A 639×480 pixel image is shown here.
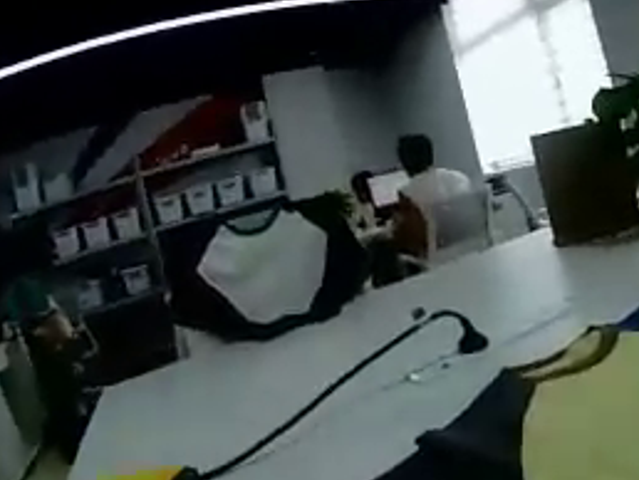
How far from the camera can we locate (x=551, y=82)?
333.2 centimetres

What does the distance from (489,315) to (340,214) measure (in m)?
0.63

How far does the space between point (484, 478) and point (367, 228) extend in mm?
3108

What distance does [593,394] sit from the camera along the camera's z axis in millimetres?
368

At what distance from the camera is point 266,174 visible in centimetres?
526.9

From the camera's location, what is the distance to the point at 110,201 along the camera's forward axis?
16.635ft

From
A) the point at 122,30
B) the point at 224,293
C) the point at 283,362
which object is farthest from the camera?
the point at 122,30

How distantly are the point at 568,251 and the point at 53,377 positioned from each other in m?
3.86

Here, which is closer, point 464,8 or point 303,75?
point 464,8

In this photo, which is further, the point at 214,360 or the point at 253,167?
the point at 253,167

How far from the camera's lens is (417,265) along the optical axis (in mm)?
2879

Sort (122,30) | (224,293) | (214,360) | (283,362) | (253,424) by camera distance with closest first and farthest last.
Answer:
(253,424), (283,362), (214,360), (224,293), (122,30)

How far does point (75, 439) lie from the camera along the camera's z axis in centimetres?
303.7

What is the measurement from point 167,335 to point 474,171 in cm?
341.4

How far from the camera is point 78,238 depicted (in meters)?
4.87

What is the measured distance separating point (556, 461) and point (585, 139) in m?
0.88

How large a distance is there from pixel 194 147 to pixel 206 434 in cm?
506.7

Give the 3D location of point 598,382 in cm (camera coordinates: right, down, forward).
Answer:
(23.1, 12.5, 38.4)

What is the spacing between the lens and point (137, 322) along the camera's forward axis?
5.07m

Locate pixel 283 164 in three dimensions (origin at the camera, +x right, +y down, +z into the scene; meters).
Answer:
(-0.389, -0.766, 5.359)

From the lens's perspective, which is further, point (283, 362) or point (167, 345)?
point (167, 345)

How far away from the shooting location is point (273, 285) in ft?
3.81

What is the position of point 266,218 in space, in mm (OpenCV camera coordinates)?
(-132, -50, 1267)
